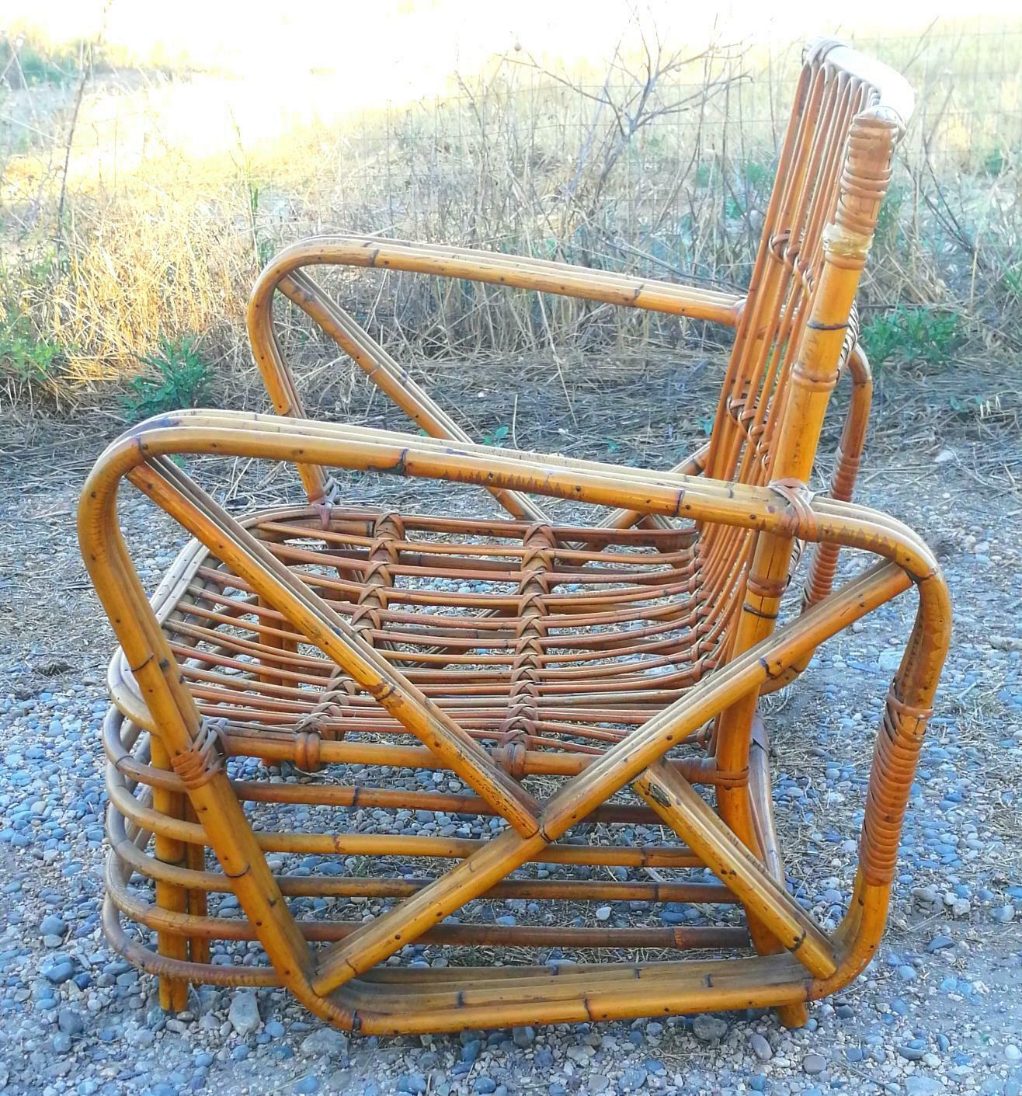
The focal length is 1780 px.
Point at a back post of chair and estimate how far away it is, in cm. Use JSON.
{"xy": [806, 388], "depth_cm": 142.2}
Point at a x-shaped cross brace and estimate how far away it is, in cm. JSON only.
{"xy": [507, 791], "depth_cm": 150.5}
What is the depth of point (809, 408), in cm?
143.1
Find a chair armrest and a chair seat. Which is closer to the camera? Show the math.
Chair armrest: pixel (528, 476), depth ≈ 140.7 cm
Chair seat: pixel (451, 629), depth ≈ 178.1 cm
Compare the depths: 140.7 < 178.1
Answer: chair armrest
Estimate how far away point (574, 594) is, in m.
1.795
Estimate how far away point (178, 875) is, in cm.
157.8
